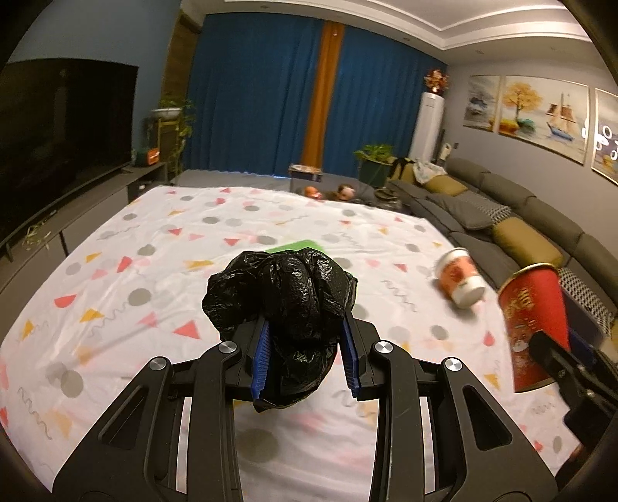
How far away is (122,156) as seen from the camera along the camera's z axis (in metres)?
1.289

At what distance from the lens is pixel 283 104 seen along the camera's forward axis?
2.617 m

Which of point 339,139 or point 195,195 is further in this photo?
point 339,139

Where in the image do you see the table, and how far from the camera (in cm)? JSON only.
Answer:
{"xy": [116, 278], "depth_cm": 22.8}

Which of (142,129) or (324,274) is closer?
(324,274)

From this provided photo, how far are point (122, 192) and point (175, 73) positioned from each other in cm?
185.0

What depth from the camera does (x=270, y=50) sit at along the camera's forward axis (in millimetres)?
2215

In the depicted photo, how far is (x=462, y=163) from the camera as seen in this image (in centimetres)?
218.6

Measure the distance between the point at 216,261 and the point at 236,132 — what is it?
116.81 inches

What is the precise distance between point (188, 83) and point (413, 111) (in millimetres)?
3139

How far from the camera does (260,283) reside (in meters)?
0.099

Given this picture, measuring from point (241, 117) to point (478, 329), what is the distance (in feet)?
10.394

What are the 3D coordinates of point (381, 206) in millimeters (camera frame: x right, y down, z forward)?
(318, -168, 948)

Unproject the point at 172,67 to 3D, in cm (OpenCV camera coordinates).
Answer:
(-150.6, -202.3, 175.0)

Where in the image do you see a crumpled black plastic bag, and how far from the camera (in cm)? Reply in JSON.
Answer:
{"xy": [284, 305], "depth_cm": 9.0}

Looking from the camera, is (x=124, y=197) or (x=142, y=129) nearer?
(x=124, y=197)

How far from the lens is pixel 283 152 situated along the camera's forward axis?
293.3 cm

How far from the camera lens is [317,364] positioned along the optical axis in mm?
94

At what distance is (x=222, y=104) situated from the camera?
2.520 m
